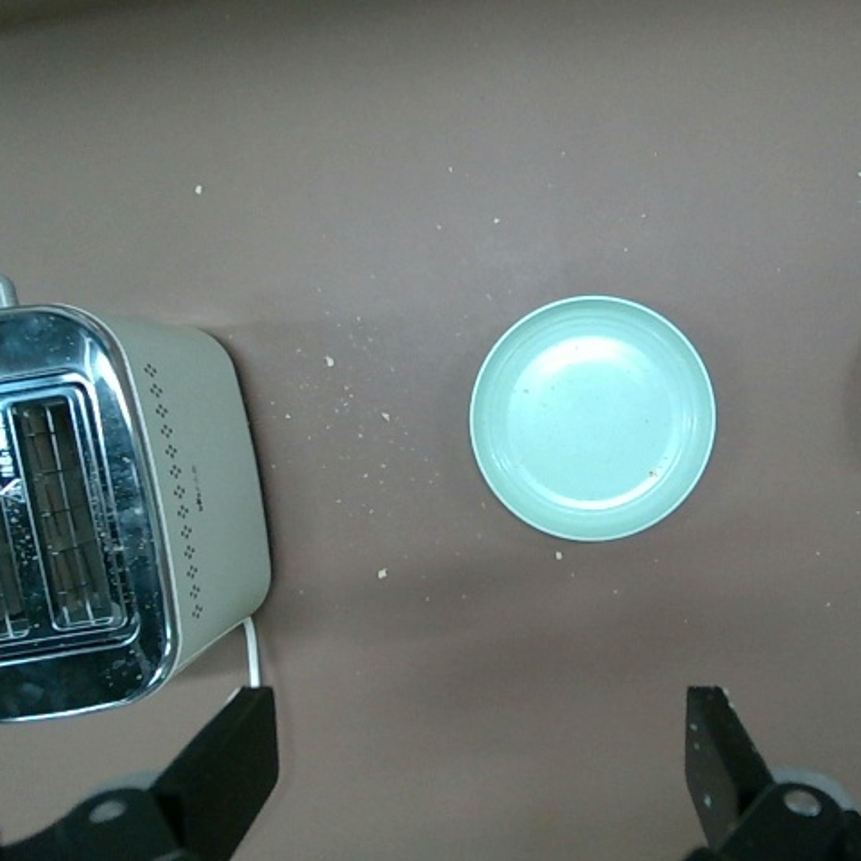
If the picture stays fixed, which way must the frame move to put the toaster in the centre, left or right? left
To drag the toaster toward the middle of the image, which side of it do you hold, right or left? right
